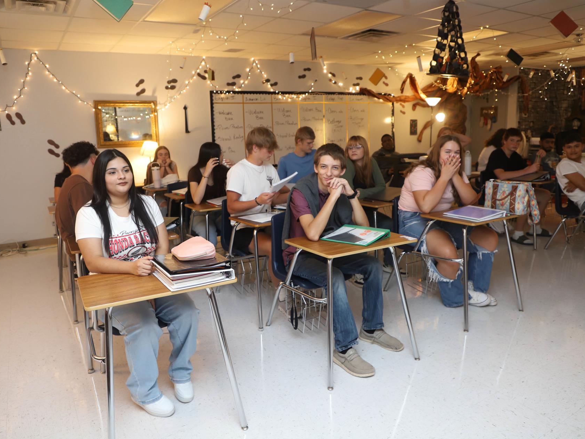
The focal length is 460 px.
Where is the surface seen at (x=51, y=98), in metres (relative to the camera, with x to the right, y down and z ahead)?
(-2.93, -1.47, 5.53)

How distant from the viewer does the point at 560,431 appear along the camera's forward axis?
6.17 ft

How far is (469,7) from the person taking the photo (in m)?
4.59

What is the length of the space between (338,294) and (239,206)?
1.27 metres

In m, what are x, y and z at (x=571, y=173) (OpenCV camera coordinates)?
(2.61, -0.43, 4.39)

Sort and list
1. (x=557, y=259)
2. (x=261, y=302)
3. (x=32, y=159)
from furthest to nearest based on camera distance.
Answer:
1. (x=32, y=159)
2. (x=557, y=259)
3. (x=261, y=302)

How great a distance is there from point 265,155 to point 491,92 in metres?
7.46

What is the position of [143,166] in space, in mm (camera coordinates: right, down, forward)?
(-2017, -716, 6191)

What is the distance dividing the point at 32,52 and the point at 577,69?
31.9 ft

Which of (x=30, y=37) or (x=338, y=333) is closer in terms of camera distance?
(x=338, y=333)

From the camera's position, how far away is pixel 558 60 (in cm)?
827

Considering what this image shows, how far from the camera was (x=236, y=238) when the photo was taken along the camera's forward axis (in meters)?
3.38

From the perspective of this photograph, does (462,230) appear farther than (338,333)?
Yes

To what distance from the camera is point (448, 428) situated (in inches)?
75.5

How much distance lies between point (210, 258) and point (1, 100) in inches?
191

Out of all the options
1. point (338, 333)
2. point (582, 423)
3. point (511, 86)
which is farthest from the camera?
point (511, 86)

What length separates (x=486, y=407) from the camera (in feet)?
6.77

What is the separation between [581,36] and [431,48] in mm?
1946

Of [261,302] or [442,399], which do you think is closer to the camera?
[442,399]

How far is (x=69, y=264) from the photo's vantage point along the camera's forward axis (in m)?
3.22

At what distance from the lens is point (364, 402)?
2.13m

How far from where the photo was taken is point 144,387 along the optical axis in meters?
2.00

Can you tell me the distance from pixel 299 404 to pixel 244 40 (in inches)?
180
